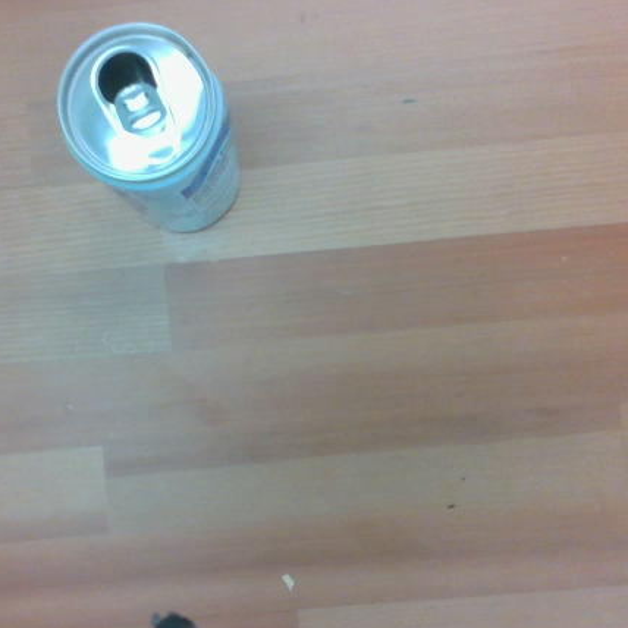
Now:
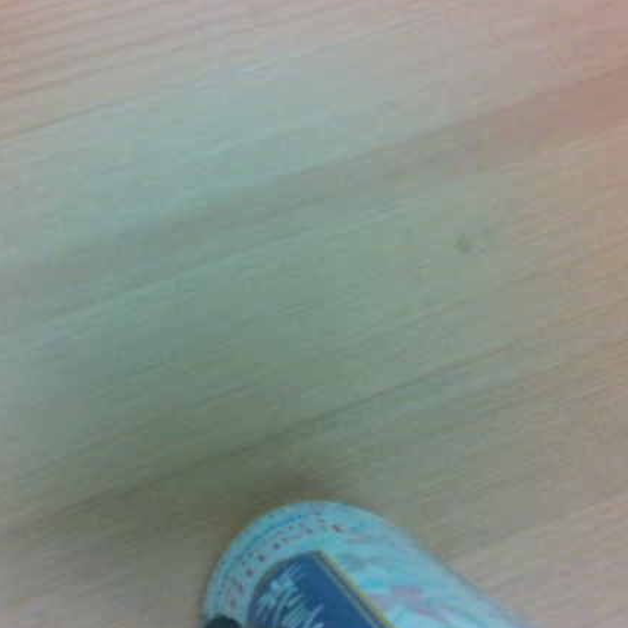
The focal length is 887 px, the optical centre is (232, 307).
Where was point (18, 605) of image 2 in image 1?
[38, 133]
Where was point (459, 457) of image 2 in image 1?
[245, 121]
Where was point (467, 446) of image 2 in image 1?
[249, 117]
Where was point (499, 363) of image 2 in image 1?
[275, 83]
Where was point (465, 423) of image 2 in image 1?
[252, 106]
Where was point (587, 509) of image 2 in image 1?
[298, 159]
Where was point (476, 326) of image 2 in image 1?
[268, 64]
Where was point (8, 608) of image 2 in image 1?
[34, 133]
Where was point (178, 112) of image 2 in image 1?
out of view
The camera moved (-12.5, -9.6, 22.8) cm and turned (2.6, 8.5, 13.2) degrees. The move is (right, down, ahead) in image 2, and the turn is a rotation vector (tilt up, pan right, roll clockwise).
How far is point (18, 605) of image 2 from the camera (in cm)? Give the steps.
Same point in image 1: (38, 133)
Lens distortion: small
Without the rotation = (38, 133) rotated by (-2.6, -8.5, -13.2) degrees = (-135, 233)
Parallax in y = 233 - 605 = -372 px
Pixels from centre = 233 - 307 = -74 px
Depth = (focal length · move down - pixels from centre · move ahead) / parallax = (887 · (-9.6) - (-74) · 22.8) / (-372) = (-8515.2 - (-1687.2)) / (-372) = -6828 / (-372) = 18.4 cm
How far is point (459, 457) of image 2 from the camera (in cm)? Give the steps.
Same point in image 1: (245, 121)
Lens distortion: small
Without the rotation = (245, 121) rotated by (-2.6, -8.5, -13.2) degrees = (76, 177)
Parallax in x = 76 - 459 = -383 px
Pixels from centre = 76 - 232 = -156 px
Depth = (focal length · move right - pixels from centre · move ahead) / parallax = (887 · (-12.5) - (-156) · 22.8) / (-383) = (-11087.5 - (-3556.8)) / (-383) = -7530.7 / (-383) = 19.7 cm
